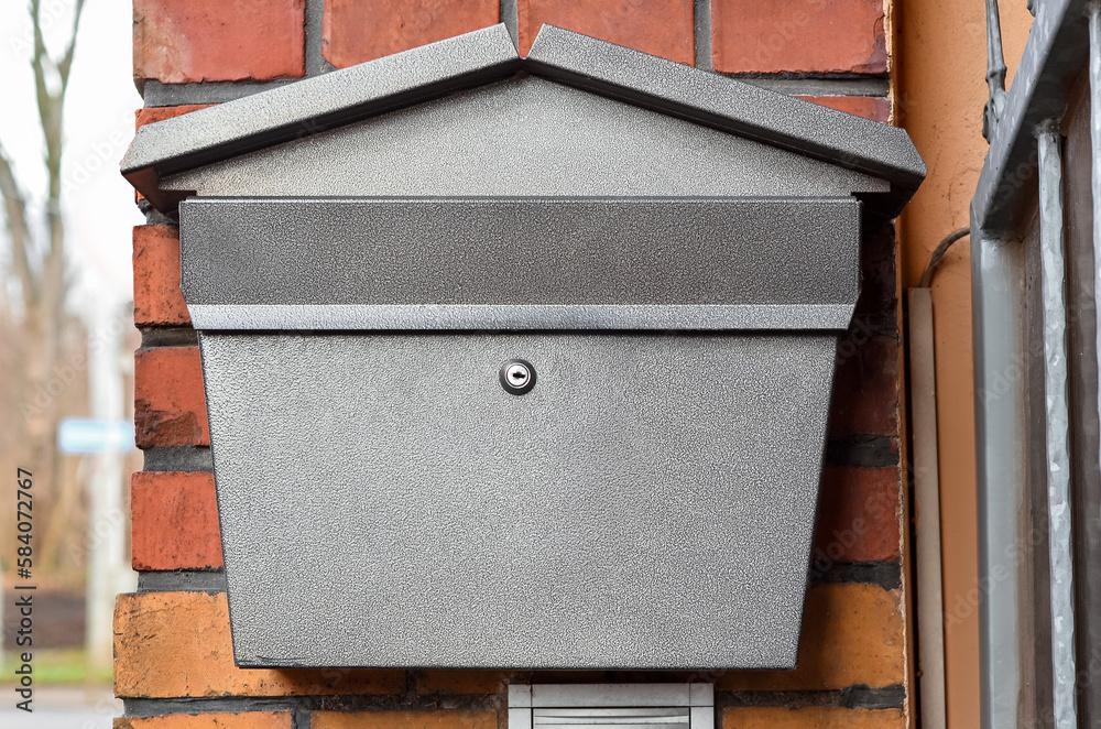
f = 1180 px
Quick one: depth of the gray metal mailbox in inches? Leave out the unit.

25.1

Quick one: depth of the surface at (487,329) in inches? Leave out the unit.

24.9

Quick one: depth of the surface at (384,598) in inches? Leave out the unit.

25.1

